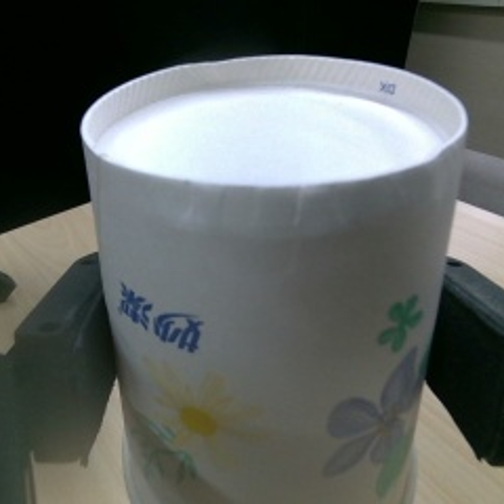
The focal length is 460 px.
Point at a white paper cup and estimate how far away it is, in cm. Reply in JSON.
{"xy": [276, 162], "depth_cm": 6.4}
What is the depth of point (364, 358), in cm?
6.4
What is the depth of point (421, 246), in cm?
6.0
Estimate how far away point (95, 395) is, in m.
0.077
